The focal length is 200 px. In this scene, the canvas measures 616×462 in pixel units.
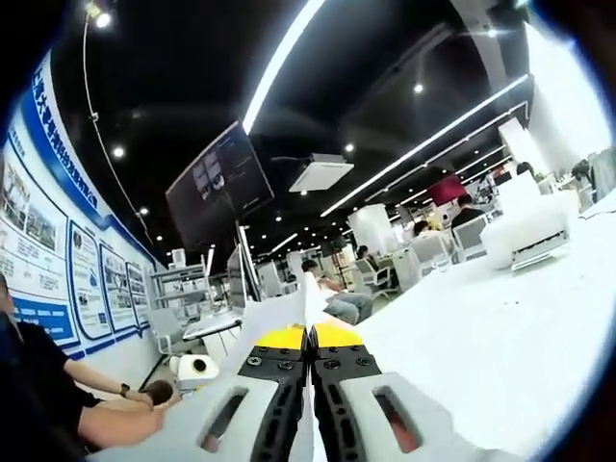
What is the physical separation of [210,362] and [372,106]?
3176mm

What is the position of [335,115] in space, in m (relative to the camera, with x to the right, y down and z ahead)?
(0.382, -1.676, 2.513)

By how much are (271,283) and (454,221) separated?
3.348 m

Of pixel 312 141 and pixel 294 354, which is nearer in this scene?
pixel 294 354

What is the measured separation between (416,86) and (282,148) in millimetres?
2224

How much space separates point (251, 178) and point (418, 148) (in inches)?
156.56

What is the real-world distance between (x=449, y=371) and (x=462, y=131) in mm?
5111

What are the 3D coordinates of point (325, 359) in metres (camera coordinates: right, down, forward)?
(0.007, 0.052, 0.073)

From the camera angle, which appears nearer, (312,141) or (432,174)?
(312,141)

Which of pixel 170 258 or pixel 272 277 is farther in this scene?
pixel 170 258

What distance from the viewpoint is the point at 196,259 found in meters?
4.684

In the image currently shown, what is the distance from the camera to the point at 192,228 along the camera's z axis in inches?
33.34

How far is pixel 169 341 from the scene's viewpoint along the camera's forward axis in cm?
162.1

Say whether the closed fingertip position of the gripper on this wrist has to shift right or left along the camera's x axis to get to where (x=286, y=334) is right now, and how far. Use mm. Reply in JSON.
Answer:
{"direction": "left", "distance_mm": 23}

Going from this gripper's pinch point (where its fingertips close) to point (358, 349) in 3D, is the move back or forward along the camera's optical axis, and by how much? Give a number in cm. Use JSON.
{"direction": "back", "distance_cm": 5.0}

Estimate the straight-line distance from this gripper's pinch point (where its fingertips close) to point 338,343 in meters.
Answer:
0.043

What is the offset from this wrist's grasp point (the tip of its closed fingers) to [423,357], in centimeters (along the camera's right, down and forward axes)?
(20.0, 17.2, 15.2)

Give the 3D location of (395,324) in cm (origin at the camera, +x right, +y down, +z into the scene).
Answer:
(24.6, 25.8, 49.9)

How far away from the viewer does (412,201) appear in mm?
5396

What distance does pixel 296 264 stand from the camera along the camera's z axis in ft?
16.245

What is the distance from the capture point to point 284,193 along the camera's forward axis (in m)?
4.155

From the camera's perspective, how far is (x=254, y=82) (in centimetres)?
168.3

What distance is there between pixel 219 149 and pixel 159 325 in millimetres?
2776

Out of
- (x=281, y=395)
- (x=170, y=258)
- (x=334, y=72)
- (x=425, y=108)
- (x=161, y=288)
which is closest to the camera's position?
(x=281, y=395)

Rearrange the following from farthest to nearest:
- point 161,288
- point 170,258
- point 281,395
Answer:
point 170,258, point 161,288, point 281,395

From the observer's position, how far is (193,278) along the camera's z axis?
162.24 inches

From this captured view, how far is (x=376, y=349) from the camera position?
0.396m
